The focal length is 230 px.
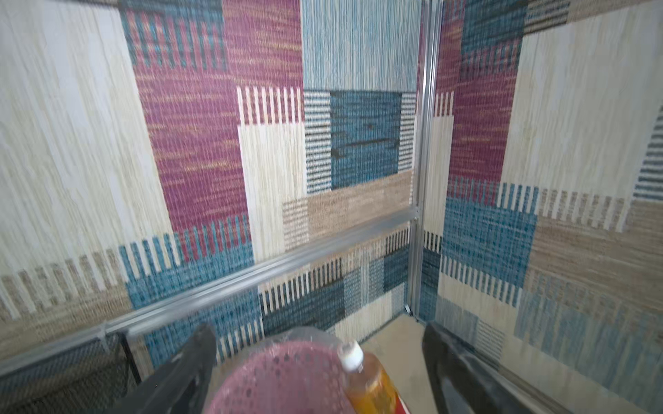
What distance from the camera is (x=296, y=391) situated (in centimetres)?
46.0

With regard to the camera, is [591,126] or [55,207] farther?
[591,126]

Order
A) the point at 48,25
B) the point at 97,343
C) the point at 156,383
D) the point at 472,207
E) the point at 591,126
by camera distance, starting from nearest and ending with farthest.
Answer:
1. the point at 156,383
2. the point at 48,25
3. the point at 97,343
4. the point at 591,126
5. the point at 472,207

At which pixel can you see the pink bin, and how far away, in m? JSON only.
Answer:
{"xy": [284, 380], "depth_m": 0.457}

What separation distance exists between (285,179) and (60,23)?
13.99 inches

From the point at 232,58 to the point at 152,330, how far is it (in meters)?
0.441

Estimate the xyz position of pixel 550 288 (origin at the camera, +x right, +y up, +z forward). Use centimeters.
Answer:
(54.0, -19.2, 53.8)

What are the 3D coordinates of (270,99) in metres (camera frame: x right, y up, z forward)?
(-0.090, 0.174, 0.431)

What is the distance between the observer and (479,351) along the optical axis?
2.346ft

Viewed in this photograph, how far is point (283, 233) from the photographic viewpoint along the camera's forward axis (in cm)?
52.1

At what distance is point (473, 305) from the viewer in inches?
27.60

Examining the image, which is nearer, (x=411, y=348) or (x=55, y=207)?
(x=55, y=207)

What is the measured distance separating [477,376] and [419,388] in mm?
728

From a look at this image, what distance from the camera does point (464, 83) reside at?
592 mm

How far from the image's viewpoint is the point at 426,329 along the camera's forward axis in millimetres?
92

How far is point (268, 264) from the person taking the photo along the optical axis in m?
0.500

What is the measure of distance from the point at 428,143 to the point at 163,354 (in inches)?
31.89

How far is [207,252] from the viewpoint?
0.437 meters

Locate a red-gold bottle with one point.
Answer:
(370,383)
